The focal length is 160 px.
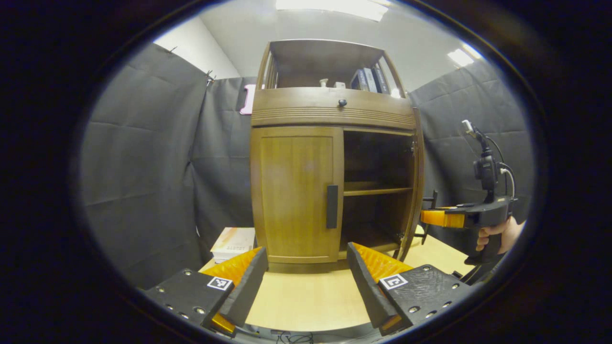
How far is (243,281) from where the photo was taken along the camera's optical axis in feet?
0.229

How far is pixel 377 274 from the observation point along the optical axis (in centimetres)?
7.4

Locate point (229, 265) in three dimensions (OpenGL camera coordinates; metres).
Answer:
(-0.059, -0.080, -0.088)

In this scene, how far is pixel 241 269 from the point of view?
85 millimetres

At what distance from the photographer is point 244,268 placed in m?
0.088

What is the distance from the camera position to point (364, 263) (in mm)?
91

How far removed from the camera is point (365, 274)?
76 millimetres

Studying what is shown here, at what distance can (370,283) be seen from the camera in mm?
64

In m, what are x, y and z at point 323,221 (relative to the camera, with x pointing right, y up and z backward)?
(0.043, -0.125, -0.341)

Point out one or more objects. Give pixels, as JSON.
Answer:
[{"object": "shoe cabinet", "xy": [334, 112]}, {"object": "bench", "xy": [306, 301]}]

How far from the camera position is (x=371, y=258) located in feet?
0.319
